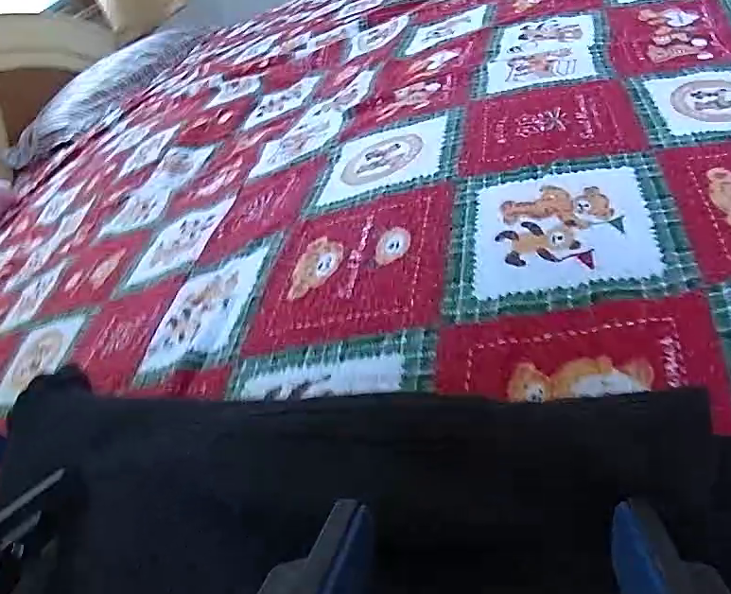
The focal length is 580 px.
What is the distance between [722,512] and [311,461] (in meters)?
0.102

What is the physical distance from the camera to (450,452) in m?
0.133

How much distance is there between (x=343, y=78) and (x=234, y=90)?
212 millimetres

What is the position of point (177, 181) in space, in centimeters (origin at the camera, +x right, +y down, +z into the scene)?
(-18.0, -11.0, 52.2)

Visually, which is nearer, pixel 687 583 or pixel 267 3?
pixel 687 583

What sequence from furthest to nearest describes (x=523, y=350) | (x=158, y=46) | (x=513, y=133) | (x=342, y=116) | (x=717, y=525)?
1. (x=158, y=46)
2. (x=342, y=116)
3. (x=513, y=133)
4. (x=523, y=350)
5. (x=717, y=525)

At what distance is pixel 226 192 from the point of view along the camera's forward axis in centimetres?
43.8

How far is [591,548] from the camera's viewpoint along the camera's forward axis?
0.110 meters

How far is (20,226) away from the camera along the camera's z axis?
0.788 metres

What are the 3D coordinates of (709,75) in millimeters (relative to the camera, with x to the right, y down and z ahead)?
(192, -137, 280)

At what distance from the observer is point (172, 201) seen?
0.485 m

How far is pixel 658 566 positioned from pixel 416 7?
71.3cm

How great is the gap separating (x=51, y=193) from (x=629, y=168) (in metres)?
0.875

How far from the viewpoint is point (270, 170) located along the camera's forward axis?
42.9 centimetres

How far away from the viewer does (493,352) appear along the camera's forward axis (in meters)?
0.190

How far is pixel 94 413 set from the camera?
209 mm

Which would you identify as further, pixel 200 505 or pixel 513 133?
pixel 513 133

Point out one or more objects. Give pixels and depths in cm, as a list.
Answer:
- pants (389,476): 13.5 cm
